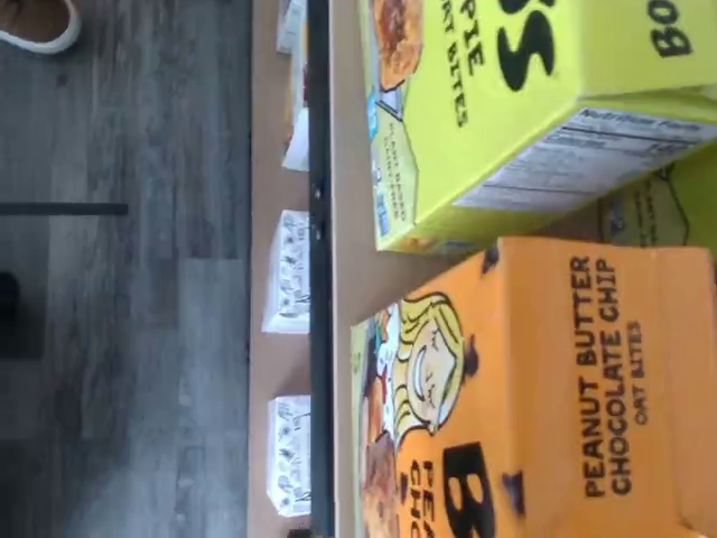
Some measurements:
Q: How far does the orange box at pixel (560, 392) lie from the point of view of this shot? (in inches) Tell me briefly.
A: Maybe 4.8 inches.
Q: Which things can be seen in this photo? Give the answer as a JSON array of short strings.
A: ["orange oat bites box", "yellow-green oat bites boxes", "small white packages", "shelves", "grey wood-look floor", "brown shoe"]
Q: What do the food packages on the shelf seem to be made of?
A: They seem to be made of thin printed cardboard.
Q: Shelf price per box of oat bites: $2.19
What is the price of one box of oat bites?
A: One box of oat bites costs $2.19.
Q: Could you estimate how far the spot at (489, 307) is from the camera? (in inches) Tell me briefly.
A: The spot at (489, 307) sits about 5.1 inches away.
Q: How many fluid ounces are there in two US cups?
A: There are 16 US fluid ounces in two US cups.
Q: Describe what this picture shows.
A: A tilted view looks down past shelves holding colourful boxes of oat bites and small white packages, with a grey wood-look floor and part of a brown shoe on the left.
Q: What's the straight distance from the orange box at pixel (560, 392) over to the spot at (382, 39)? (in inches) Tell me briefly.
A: Somewhere around 7.3 inches.
